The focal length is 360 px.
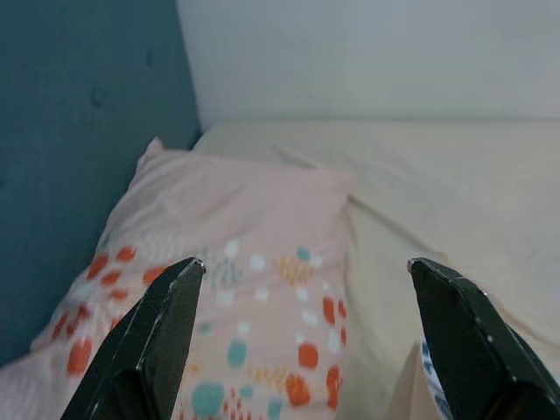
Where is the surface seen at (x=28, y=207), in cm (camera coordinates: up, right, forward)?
(0.3, -28.9, 40.6)

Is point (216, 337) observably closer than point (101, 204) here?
Yes

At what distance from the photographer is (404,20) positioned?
852mm

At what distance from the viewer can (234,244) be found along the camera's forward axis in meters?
0.466

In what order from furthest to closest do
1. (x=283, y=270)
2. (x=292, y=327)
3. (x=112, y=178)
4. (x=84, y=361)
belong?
1. (x=112, y=178)
2. (x=283, y=270)
3. (x=292, y=327)
4. (x=84, y=361)

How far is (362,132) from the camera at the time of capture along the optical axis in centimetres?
93.8

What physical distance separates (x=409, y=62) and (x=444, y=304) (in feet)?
3.126

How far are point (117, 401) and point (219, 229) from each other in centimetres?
42.2

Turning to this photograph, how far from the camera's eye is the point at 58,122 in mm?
451

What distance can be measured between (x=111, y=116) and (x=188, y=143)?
35.8 centimetres

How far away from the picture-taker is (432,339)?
0.312 ft

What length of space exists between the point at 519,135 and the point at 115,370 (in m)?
1.081

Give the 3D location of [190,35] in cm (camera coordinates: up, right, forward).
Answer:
(44.4, -23.3, 90.2)

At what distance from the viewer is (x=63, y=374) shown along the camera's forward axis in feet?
0.993

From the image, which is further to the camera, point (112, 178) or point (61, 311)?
point (112, 178)

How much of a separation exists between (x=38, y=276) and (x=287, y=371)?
312 mm

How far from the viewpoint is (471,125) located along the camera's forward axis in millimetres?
957

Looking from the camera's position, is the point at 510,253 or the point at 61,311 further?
the point at 510,253

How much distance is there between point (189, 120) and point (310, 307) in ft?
2.212

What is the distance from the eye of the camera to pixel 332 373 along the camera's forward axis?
0.393 meters

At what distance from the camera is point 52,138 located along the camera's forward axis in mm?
443

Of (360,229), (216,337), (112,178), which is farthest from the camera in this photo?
(360,229)

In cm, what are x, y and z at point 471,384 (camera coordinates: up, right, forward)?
(-3.7, 4.1, 7.7)
